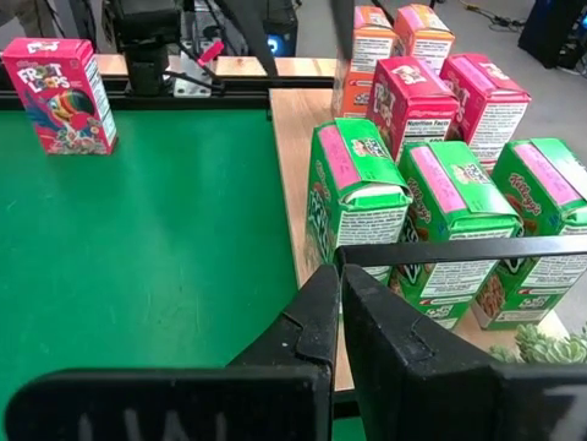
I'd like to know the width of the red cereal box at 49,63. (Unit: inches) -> 3.2 inches, roughly.
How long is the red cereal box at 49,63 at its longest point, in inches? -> It measures roughly 4.9 inches.
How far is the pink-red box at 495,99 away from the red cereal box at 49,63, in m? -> Estimated: 0.414 meters.
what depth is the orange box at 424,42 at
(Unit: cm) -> About 38.7 centimeters.
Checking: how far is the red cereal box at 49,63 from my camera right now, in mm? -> Close to 390 millimeters.
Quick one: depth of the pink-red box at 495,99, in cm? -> Looks like 29.9 centimeters.
